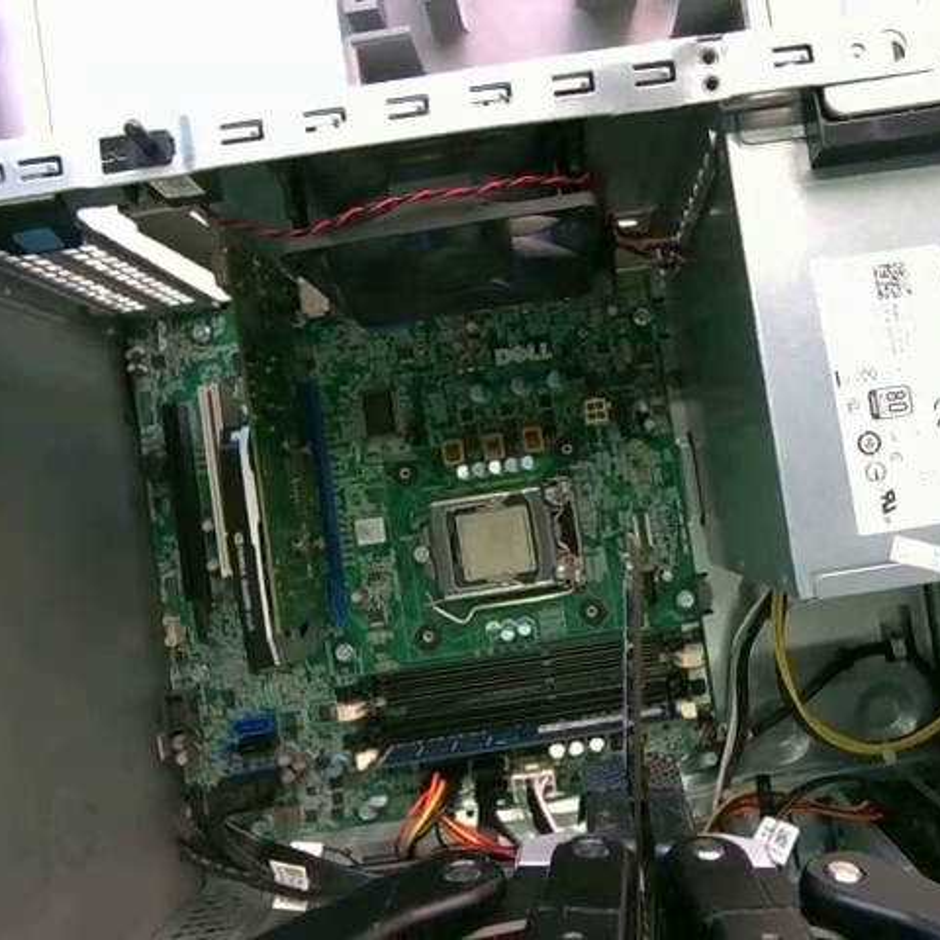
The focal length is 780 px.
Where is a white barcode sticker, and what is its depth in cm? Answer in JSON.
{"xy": [897, 318], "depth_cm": 21.8}
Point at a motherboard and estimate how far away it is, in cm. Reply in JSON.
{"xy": [416, 519], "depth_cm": 35.4}
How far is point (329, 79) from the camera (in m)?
0.363
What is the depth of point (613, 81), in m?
0.205
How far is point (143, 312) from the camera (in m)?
0.348
